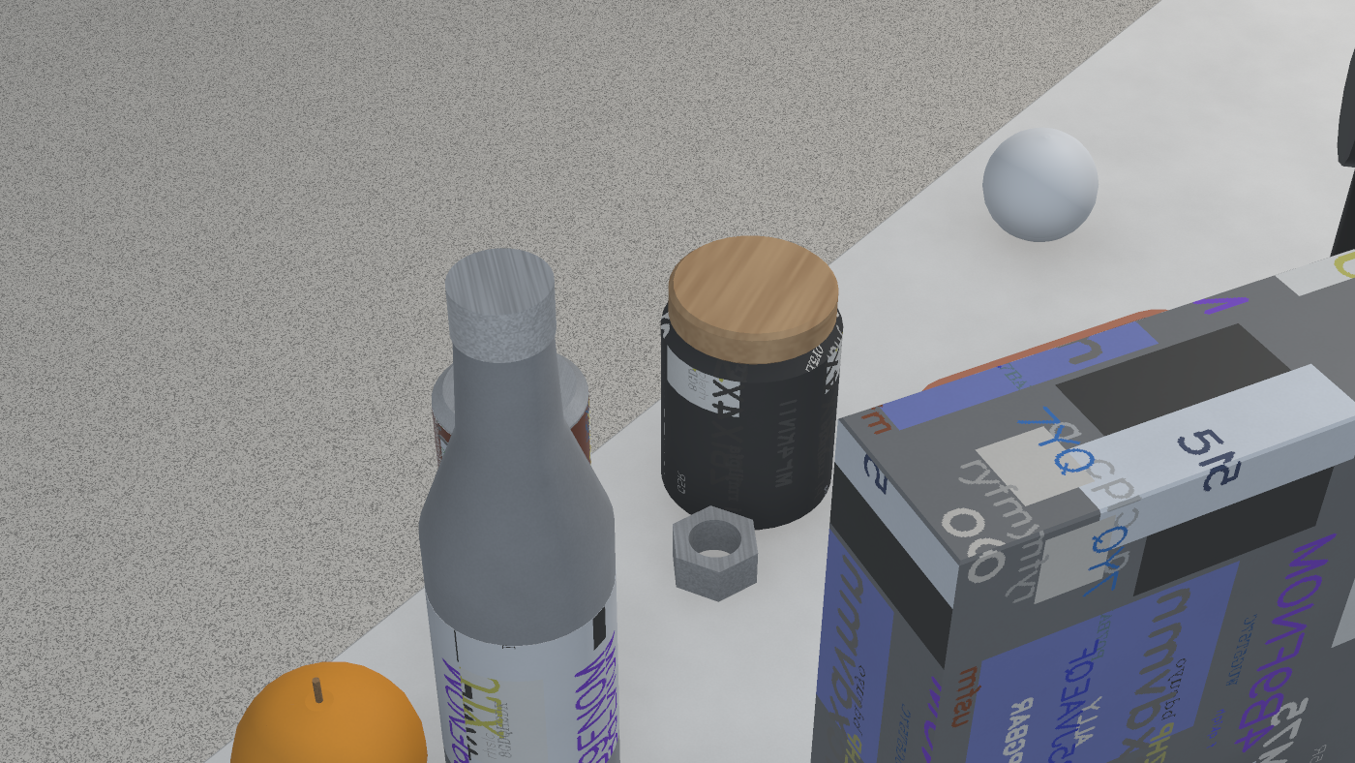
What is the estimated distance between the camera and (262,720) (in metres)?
0.627

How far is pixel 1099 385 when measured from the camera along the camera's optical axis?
19.83 inches

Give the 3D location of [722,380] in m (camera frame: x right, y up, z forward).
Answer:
(0.017, 0.001, 0.717)

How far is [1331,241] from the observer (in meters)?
0.928

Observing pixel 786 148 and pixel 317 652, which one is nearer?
pixel 317 652

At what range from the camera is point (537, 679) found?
585mm

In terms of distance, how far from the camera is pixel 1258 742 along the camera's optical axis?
22.92 inches

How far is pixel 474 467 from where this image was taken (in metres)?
0.548

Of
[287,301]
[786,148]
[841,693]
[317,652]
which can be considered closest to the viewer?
[841,693]

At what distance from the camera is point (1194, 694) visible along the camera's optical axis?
546 mm

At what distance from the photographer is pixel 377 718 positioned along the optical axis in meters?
0.628

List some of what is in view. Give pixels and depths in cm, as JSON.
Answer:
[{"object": "bottle", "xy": [518, 538], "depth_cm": 55.3}, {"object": "jar", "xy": [750, 380], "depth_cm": 71.5}]

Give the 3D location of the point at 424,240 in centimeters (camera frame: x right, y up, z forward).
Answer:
(-25.9, 14.4, 194.5)

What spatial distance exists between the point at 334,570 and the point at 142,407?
0.954 ft

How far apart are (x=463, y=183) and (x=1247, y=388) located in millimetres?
1581

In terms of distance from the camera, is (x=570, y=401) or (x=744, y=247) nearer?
(x=570, y=401)

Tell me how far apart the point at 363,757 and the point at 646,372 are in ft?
3.864

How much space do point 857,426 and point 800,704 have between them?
240 millimetres
